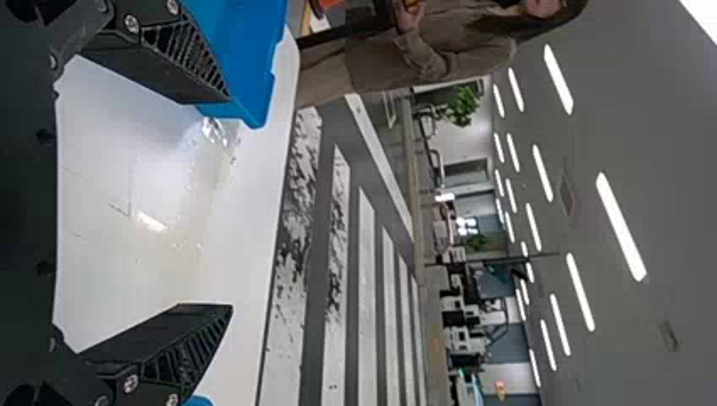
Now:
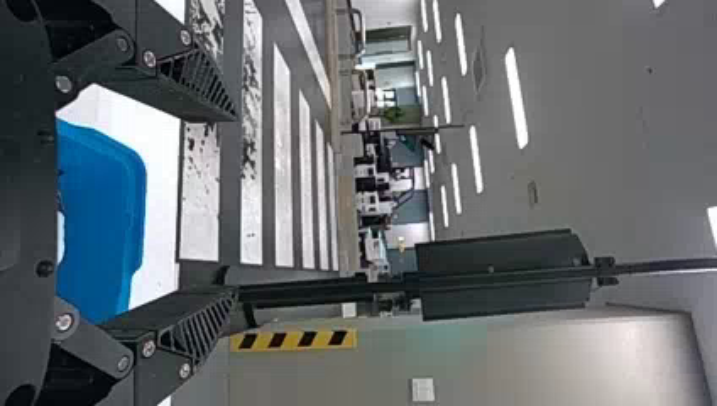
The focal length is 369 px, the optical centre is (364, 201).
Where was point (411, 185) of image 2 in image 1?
[505, 318]
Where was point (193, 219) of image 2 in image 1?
[275, 372]
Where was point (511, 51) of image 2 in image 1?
[602, 176]
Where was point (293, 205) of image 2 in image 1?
[377, 348]
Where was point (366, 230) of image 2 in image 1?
[457, 373]
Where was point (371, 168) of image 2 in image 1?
[458, 300]
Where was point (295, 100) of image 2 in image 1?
[378, 236]
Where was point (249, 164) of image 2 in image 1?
[334, 307]
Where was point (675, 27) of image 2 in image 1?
out of view
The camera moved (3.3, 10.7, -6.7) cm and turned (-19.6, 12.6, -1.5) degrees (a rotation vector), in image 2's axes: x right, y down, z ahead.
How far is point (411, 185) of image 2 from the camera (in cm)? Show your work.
Same point in image 1: (505, 318)
Lens distortion: small
Without the rotation = (505, 318) rotated by (19.6, -12.6, 1.5) degrees = (412, 187)
Shift in y = 187 - 185 = 2 px, too small to triangulate
Depth by eye ~ 1125.7 cm
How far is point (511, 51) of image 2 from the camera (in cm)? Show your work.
Same point in image 1: (602, 176)
Lens distortion: small
Without the rotation = (602, 176) rotated by (19.6, -12.6, 1.5) degrees = (515, 56)
Shift in y = 56 - 51 = 5 px, too small to triangulate
Depth by eye ~ 450.6 cm
